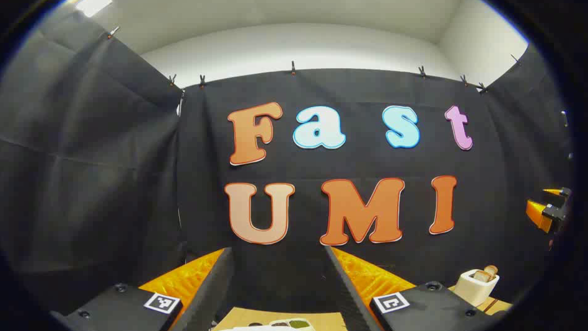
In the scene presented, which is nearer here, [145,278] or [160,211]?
[145,278]

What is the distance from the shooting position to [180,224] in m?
0.888

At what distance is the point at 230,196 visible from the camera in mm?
883

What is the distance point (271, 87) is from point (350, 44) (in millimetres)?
1261

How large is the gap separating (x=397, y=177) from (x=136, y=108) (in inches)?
49.47

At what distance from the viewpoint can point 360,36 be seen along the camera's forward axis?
168.3 centimetres

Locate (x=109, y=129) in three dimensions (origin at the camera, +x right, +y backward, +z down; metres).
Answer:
(-0.731, -0.525, -0.174)

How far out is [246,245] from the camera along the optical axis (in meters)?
0.811

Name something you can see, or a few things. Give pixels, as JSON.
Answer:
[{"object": "chopstick holder", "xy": [478, 286]}]

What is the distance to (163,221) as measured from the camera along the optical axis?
75.7 centimetres

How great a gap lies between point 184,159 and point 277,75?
2.535ft

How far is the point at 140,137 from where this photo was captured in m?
0.715

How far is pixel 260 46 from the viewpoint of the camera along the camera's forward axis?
1.608 metres

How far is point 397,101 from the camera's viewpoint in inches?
34.70

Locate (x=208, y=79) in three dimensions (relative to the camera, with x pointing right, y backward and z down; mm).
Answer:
(-656, -1319, -782)

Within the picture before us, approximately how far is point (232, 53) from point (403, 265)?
2.242 metres

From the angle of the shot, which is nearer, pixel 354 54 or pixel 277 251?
pixel 277 251

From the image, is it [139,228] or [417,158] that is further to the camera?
[417,158]
